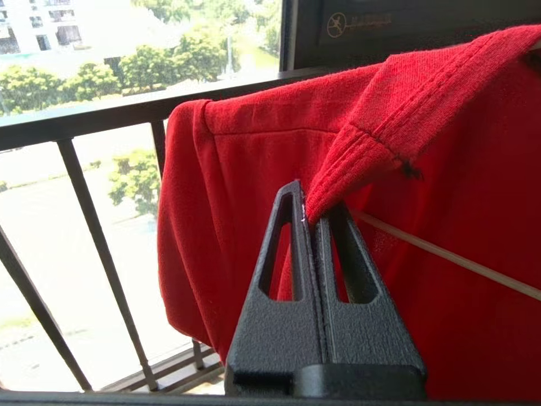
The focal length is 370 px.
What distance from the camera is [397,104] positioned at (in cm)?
11.0

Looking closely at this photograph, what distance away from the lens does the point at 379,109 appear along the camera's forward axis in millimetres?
113

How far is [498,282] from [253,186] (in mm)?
114

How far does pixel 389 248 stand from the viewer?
0.511 feet

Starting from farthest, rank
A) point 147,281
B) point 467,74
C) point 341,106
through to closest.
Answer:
point 147,281 → point 341,106 → point 467,74

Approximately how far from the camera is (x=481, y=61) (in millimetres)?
99

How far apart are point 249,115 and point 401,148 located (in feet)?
0.276

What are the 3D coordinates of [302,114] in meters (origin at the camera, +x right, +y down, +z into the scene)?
(0.013, -0.037, 0.152)

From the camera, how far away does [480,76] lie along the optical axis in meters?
0.100

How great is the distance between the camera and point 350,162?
11.1cm

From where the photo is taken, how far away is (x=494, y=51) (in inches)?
3.90

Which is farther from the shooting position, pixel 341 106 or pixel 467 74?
pixel 341 106

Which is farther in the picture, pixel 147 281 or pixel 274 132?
pixel 147 281

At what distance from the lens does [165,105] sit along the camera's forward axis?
52.6cm

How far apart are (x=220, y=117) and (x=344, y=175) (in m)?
0.091

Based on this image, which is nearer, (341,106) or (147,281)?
(341,106)

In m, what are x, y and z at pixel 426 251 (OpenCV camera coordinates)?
(0.064, 0.020, 0.149)

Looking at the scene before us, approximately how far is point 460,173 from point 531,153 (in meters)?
0.022

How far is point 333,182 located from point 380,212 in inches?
1.80

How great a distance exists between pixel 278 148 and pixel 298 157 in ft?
0.037

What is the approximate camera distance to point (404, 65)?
4.57 inches

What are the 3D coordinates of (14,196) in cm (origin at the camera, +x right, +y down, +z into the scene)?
(-36.3, -0.9, 52.4)

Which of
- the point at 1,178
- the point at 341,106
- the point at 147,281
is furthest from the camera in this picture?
the point at 147,281
